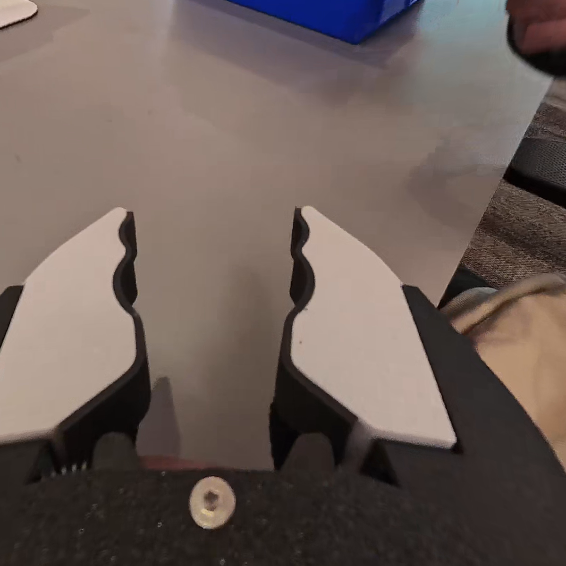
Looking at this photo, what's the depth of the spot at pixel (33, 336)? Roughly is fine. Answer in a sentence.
The image puts the spot at pixel (33, 336) at a depth of 7 cm.

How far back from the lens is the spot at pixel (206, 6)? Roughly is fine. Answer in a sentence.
The camera is separated from the spot at pixel (206, 6) by 41 cm.

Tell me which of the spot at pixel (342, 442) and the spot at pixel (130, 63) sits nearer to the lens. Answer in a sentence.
Between the spot at pixel (342, 442) and the spot at pixel (130, 63), the lens is nearest to the spot at pixel (342, 442).

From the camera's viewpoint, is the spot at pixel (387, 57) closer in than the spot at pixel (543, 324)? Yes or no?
No

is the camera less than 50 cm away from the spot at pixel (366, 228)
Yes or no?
Yes

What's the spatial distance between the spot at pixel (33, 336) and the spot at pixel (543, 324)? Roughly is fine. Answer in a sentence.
The 3D distance between the spot at pixel (33, 336) and the spot at pixel (543, 324) comes to 34 cm.

